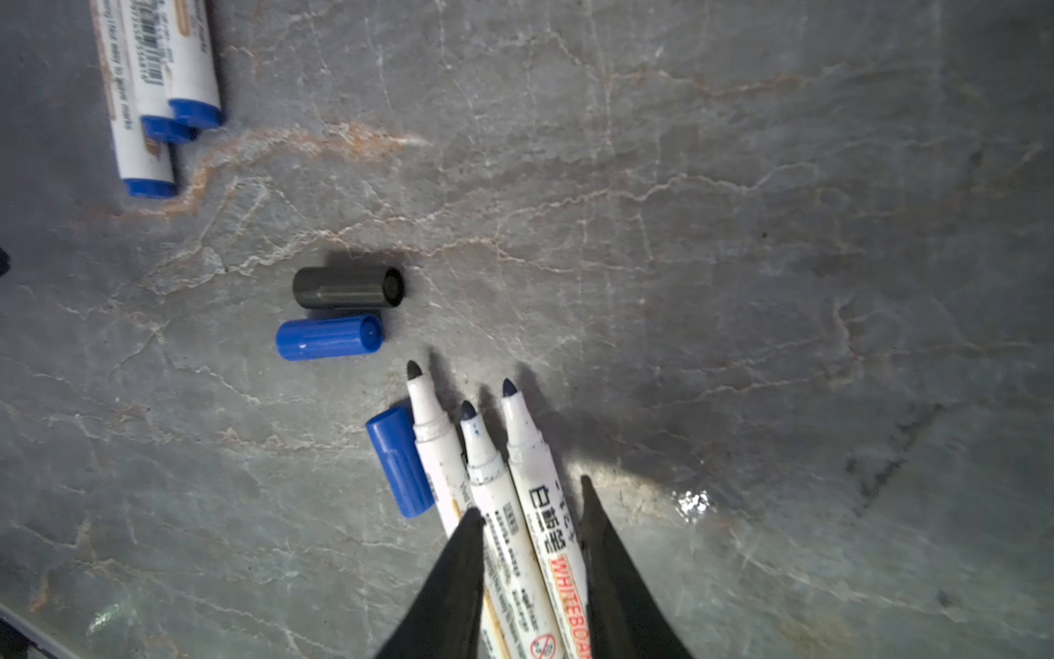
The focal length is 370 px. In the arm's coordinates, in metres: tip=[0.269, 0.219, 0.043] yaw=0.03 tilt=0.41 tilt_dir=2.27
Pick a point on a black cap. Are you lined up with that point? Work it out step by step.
Black cap: pixel (360, 286)
Going straight down, the gripper lands at: (545, 485)
Gap right in the picture: about -0.060 m
Gap up in the picture: about 0.055 m
Picture right, in the arm's axes = (cos(yaw), sin(yaw)) = (cos(0.03), sin(0.03)) = (1.000, 0.030)
Picture up, in the arm's axes = (-sin(yaw), cos(yaw)) = (-0.030, 1.000)
Move = gap right * picture right + gap up * picture up = -0.060 * (1.000, 0.030) + 0.055 * (-0.030, 1.000) = (-0.062, 0.053) m
New position = tip + move = (0.269, 0.219) + (-0.062, 0.053) = (0.207, 0.272) m
Distance to move = sqrt((-0.062)^2 + 0.053^2) = 0.082 m
Lined up (within 0.02 m)? 0.082 >= 0.02, so no
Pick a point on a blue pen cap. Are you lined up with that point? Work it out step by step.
Blue pen cap: pixel (162, 129)
Going straight down, the gripper lands at: (545, 485)
Gap right in the picture: about -0.138 m
Gap up in the picture: about 0.105 m
Picture right, in the arm's axes = (cos(yaw), sin(yaw)) = (cos(0.03), sin(0.03)) = (1.000, 0.030)
Picture up, in the arm's axes = (-sin(yaw), cos(yaw)) = (-0.030, 1.000)
Move = gap right * picture right + gap up * picture up = -0.138 * (1.000, 0.030) + 0.105 * (-0.030, 1.000) = (-0.141, 0.101) m
New position = tip + move = (0.269, 0.219) + (-0.141, 0.101) = (0.128, 0.320) m
Distance to move = sqrt((-0.141)^2 + 0.101^2) = 0.173 m
Lined up (within 0.02 m)? 0.173 >= 0.02, so no
